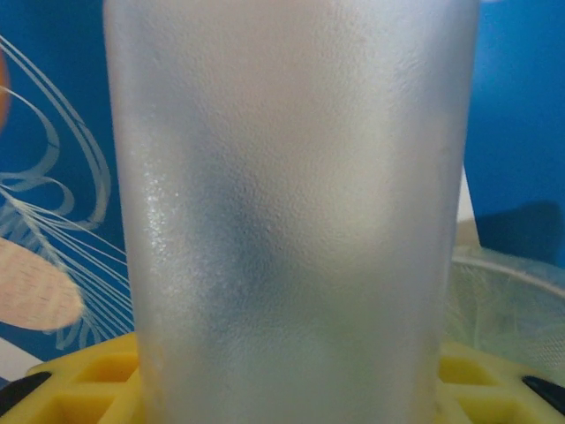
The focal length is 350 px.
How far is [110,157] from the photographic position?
0.222 m

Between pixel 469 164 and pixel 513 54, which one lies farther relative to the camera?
pixel 469 164

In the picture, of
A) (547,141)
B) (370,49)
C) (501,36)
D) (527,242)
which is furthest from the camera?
(527,242)

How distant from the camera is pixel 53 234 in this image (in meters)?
0.281

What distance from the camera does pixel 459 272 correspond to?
0.700ft

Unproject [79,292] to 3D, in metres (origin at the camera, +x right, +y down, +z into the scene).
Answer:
(-0.197, 0.079, 0.336)

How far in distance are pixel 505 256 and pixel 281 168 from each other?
19.9 centimetres

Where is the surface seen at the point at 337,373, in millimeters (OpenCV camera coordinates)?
(9, 25, 55)

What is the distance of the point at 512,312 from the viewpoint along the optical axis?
197mm

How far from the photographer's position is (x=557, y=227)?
21.5cm

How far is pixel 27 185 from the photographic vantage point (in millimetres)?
247

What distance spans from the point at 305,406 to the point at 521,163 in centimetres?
19.6

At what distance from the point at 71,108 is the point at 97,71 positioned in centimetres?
3.3

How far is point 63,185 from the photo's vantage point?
244 millimetres

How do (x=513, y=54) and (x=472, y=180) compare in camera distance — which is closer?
(x=513, y=54)

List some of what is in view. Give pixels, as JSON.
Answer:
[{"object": "frosted clear bottle", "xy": [291, 222]}]

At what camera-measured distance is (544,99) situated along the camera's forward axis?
0.547ft

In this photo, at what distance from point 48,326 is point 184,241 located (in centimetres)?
43.8
